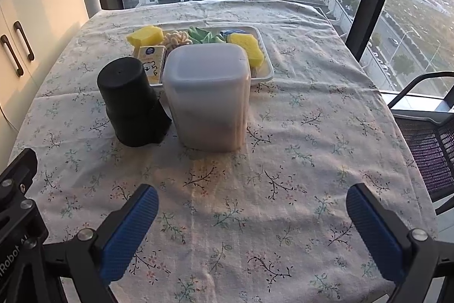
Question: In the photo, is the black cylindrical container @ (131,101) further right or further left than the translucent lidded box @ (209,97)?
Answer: Left

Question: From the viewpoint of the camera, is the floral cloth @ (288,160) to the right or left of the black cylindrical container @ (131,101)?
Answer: Right

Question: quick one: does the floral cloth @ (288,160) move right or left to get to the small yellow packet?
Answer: Left

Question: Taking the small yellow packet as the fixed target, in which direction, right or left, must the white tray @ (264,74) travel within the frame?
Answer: Left

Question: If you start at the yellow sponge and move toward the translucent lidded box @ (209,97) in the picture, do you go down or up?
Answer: Down

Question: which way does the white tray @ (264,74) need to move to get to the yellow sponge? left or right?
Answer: Left

